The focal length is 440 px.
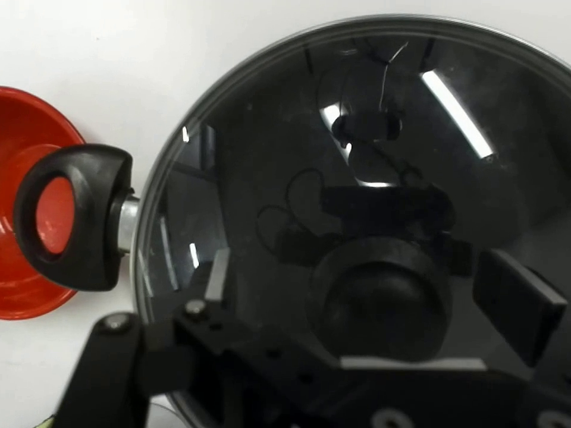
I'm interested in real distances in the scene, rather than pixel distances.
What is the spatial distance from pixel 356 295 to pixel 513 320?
5.3 centimetres

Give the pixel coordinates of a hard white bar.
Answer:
(458,114)

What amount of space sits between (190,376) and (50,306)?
0.767 feet

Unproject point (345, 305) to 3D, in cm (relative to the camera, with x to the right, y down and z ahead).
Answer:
(2.3, 3.6, 17.0)

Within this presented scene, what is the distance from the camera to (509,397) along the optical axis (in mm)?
90

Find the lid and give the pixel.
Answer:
[396,226]

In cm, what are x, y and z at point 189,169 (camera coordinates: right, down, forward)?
(-5.0, -2.3, 22.6)

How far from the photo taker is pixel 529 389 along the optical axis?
0.268ft

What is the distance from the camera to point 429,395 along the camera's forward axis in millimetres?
90

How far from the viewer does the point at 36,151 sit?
344 millimetres

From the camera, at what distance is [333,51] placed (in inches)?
7.98

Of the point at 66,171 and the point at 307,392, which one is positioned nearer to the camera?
the point at 307,392

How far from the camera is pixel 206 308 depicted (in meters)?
0.114

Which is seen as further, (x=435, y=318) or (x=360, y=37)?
(x=360, y=37)

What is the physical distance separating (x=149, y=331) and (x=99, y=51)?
0.288 m

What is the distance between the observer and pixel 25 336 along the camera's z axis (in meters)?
0.373

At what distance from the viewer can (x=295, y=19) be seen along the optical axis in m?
0.302

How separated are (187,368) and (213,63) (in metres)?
0.252

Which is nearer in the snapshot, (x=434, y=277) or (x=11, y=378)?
(x=434, y=277)
